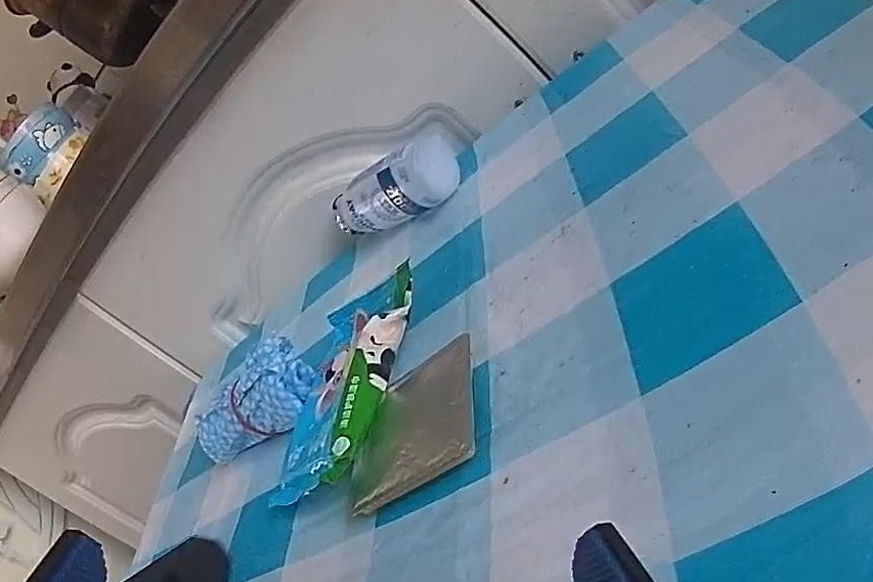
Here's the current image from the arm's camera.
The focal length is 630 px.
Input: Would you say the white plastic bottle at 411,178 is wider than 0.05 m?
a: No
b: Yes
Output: a
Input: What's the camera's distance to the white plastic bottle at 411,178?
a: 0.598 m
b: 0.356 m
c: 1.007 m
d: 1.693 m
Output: b
